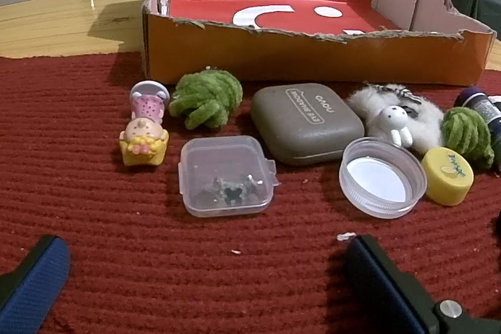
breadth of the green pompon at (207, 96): 3.0 centimeters
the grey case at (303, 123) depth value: 14.4 centimeters
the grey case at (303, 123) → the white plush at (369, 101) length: 5.5 centimeters
